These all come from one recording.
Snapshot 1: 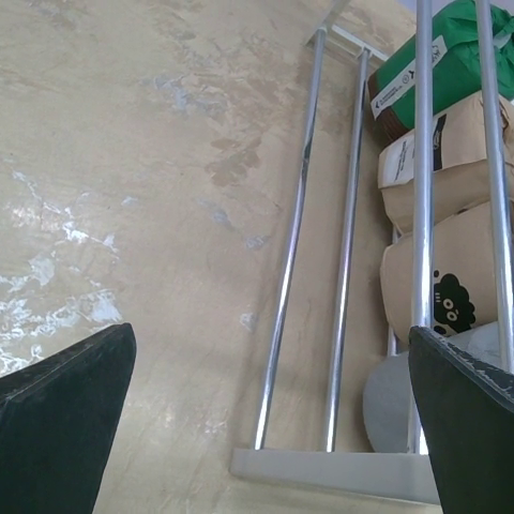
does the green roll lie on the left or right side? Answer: Right
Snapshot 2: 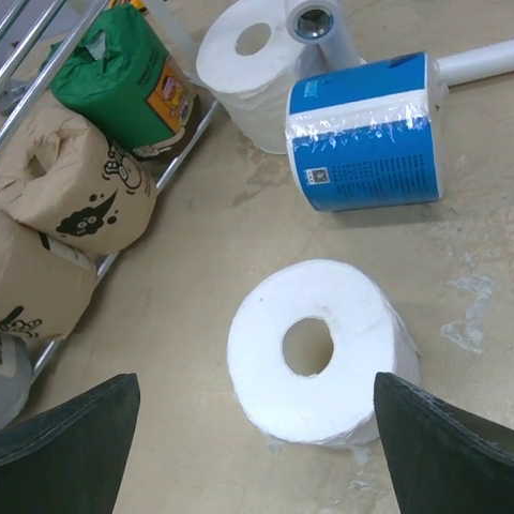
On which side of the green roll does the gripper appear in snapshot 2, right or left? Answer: Right
